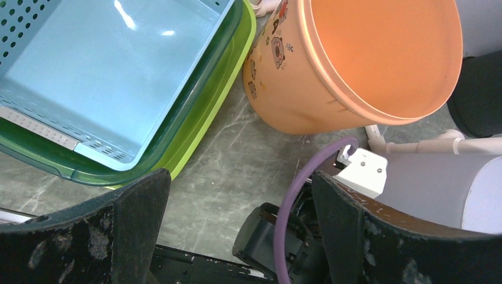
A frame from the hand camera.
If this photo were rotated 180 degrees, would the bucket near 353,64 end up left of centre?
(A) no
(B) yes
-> B
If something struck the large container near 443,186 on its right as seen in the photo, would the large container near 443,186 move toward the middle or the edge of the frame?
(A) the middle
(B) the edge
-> A
